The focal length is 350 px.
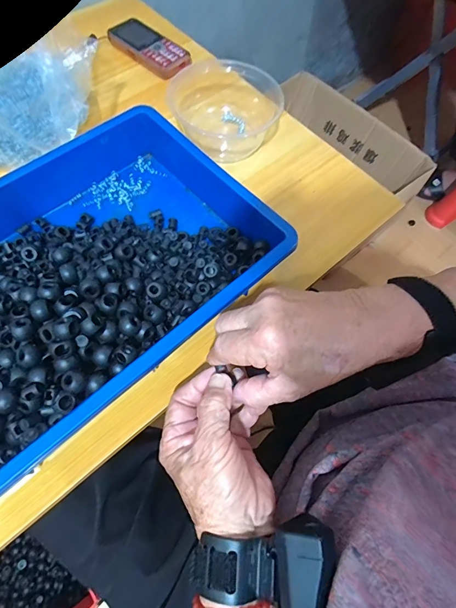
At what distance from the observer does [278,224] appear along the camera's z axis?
33.9 cm

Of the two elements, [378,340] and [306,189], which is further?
[306,189]

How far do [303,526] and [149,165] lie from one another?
0.40 meters

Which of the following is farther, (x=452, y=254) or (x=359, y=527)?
(x=452, y=254)

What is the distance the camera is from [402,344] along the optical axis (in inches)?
10.03

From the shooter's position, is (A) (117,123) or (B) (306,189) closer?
(A) (117,123)

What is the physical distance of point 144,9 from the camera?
1.923 feet

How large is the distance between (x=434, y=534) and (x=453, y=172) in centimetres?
114.9

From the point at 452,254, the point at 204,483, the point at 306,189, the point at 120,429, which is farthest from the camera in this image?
the point at 452,254

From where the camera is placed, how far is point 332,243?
0.41m

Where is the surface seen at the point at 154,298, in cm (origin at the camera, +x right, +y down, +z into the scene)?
(-6.5, -0.5, 30.8)

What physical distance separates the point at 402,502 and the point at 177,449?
160 millimetres

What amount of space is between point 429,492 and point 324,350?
11.1cm

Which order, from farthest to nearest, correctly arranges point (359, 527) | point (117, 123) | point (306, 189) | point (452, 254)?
point (452, 254) → point (306, 189) → point (117, 123) → point (359, 527)

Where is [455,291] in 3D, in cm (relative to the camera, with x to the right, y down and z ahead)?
(17.0, -1.0, 26.0)

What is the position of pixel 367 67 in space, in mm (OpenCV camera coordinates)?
(611, -1036, 1525)

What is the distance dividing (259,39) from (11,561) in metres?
1.24

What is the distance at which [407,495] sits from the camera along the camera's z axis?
0.22 m

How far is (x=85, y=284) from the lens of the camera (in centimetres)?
29.4

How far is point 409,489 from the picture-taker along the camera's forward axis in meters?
0.22

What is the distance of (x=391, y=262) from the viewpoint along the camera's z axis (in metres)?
1.01

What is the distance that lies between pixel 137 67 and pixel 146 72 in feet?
0.06

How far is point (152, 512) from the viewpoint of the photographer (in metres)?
0.35
